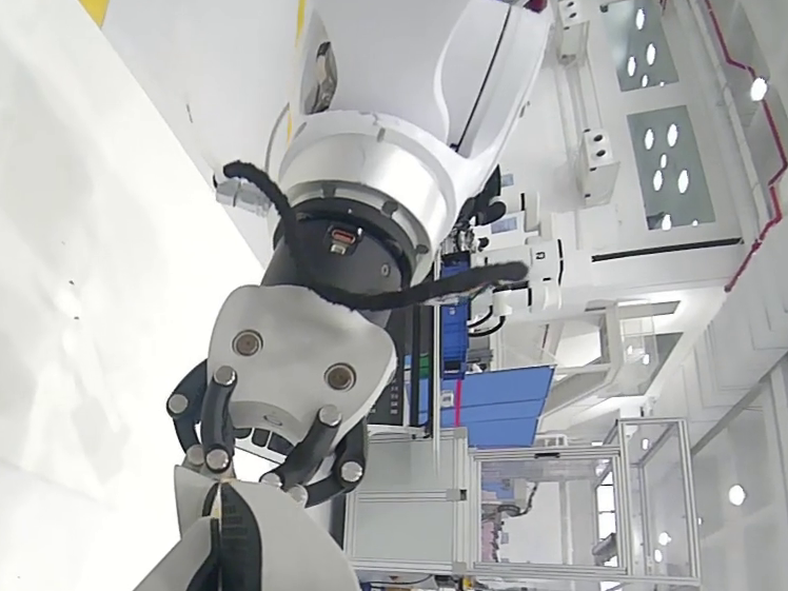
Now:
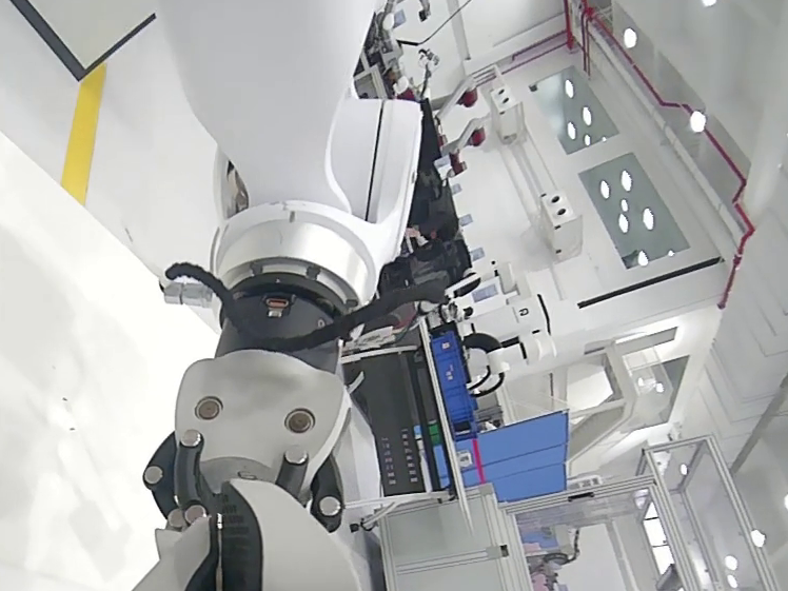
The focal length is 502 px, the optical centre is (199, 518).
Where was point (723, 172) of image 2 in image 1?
[768, 149]
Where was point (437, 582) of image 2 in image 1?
[393, 514]
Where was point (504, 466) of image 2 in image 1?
[480, 410]
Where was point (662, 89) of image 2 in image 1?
[732, 44]
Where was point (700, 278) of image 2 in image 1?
[715, 256]
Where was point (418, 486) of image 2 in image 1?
[397, 418]
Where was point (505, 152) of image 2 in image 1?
[559, 73]
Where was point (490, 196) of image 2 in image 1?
[534, 119]
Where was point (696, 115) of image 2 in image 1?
[759, 82]
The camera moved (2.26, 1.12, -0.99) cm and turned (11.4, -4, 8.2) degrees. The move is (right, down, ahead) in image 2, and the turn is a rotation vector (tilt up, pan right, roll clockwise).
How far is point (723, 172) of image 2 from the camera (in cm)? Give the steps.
Same point in image 1: (768, 149)
Lens distortion: too large to triangulate
Estimated depth ≈ 417.0 cm
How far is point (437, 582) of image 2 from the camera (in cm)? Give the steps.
Same point in image 1: (393, 514)
Lens distortion: small
Corrected for the turn = (393, 514) rotated by (-11.4, 4, -8.2) degrees = (442, 584)
Disparity in x = 442 - 437 = 5 px, too small to triangulate
Estimated depth ≈ 312.9 cm
